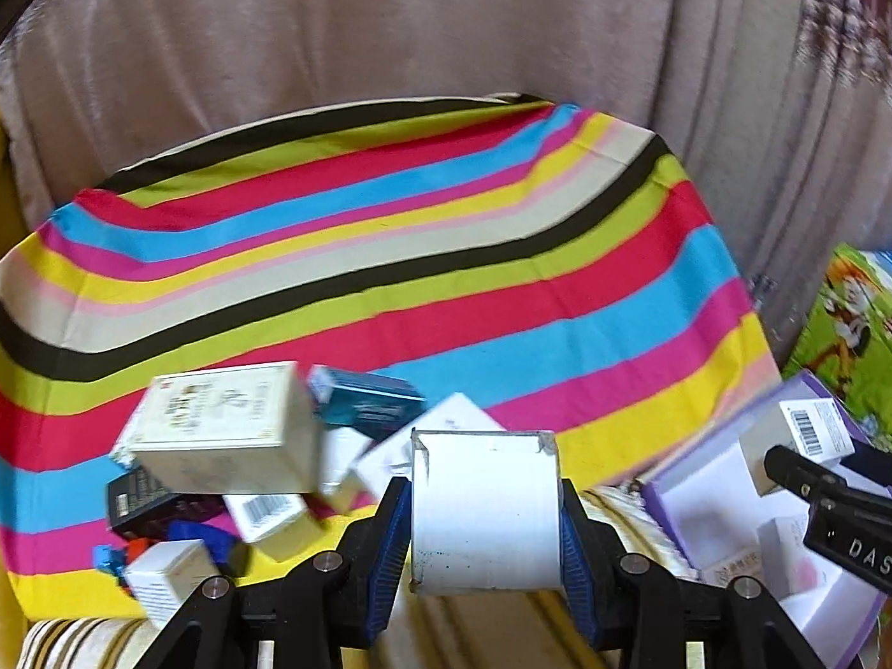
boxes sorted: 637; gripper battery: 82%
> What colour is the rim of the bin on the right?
Purple
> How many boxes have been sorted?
637 boxes
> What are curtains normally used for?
They are normally used to cover windows and block light or give privacy.
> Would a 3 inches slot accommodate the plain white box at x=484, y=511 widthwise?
yes
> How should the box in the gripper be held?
Grip it gently by its sides so the cardboard isn't crushed.
